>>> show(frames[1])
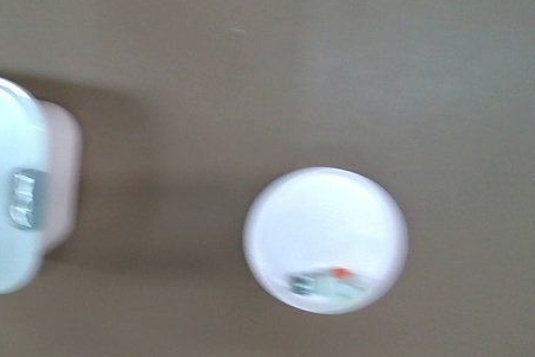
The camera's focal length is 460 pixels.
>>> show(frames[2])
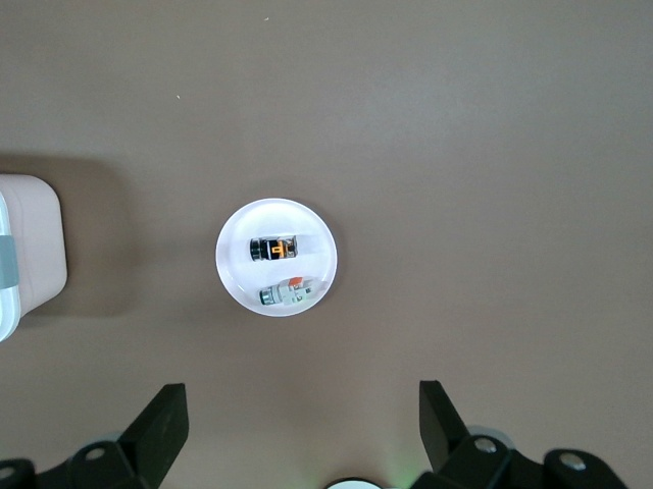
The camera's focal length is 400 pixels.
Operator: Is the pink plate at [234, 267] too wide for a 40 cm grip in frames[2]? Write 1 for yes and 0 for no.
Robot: 0
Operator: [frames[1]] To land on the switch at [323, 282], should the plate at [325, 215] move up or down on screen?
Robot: down
